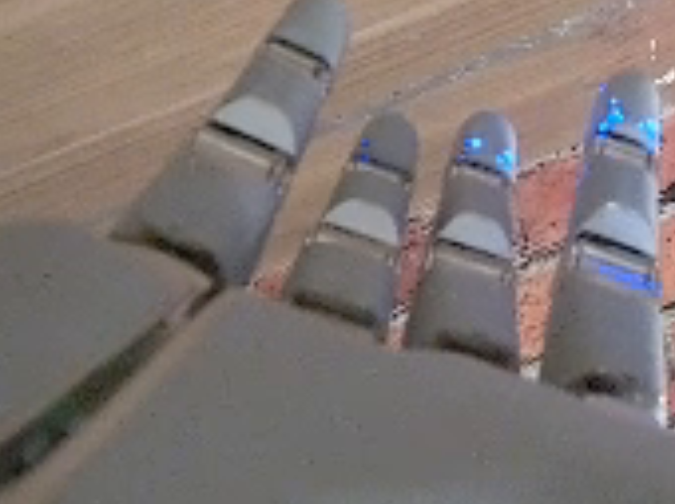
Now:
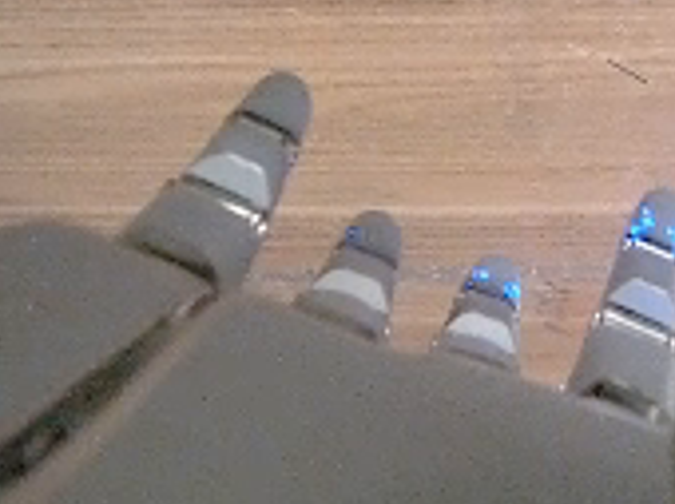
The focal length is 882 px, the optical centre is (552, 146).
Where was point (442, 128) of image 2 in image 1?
out of view
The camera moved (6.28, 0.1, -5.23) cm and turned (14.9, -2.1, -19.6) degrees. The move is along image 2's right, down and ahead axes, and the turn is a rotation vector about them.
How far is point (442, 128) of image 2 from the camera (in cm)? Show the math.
In image 1: out of view, so can't triangulate
Estimated depth ≈ 33.7 cm
